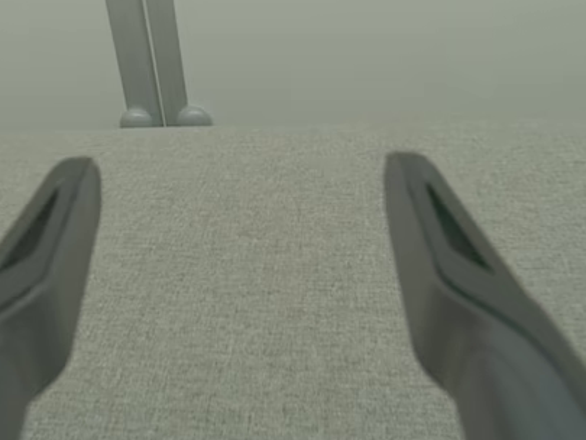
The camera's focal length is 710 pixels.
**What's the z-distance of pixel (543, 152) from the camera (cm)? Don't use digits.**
forty-two centimetres

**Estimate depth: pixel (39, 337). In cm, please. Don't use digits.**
nine centimetres

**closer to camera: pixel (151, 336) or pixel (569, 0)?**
pixel (151, 336)

